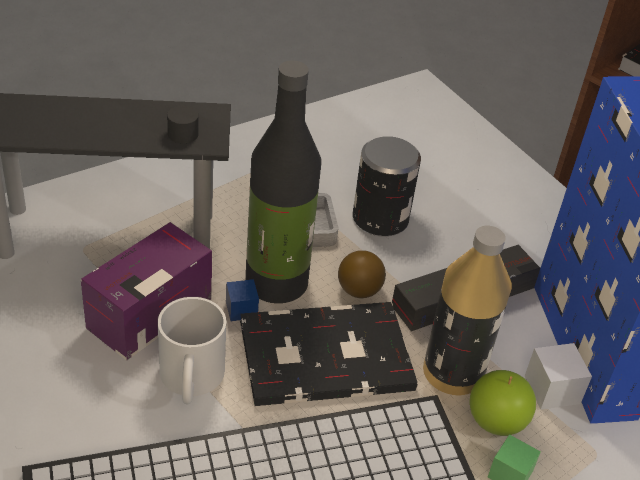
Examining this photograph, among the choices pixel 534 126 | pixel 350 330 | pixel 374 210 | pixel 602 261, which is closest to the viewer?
pixel 602 261

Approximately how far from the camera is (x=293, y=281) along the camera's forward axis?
3.803 ft

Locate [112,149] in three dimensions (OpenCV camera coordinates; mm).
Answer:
(-226, -99, 1092)

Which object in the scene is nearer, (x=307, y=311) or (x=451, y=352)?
(x=451, y=352)

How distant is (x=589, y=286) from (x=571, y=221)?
82 millimetres

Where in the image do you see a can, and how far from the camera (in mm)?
[386, 186], 1218 mm

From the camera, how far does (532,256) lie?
127.6 cm

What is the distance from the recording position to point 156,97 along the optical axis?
2881 mm

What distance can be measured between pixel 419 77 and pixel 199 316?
649 mm

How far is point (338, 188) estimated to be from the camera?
1.343 meters

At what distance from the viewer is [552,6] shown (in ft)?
11.395

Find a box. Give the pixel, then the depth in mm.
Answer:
[144,287], 1068 mm

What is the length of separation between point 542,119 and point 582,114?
34.50 inches

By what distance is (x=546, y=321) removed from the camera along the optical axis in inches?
47.01

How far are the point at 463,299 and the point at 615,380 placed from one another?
0.186m

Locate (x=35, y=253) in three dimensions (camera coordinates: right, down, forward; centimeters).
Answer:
(-34.2, 1.6, 120.4)

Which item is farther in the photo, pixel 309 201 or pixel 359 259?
pixel 359 259

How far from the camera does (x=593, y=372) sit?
107.3 centimetres

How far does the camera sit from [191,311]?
1076mm
